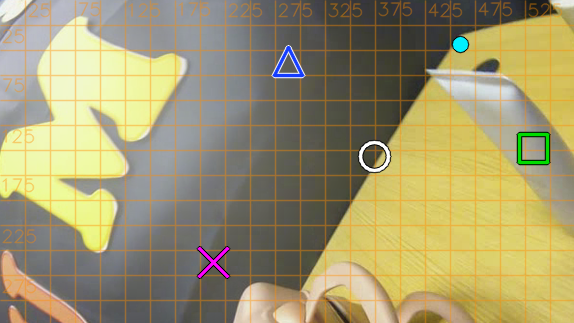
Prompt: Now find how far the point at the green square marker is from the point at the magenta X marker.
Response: 396 mm

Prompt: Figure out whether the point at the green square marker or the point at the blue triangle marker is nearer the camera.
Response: the point at the green square marker

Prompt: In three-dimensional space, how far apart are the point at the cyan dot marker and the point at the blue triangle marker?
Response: 274 mm

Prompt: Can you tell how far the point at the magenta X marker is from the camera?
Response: 394 mm

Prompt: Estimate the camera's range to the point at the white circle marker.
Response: 415 mm

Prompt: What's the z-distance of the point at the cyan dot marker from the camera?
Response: 406 mm

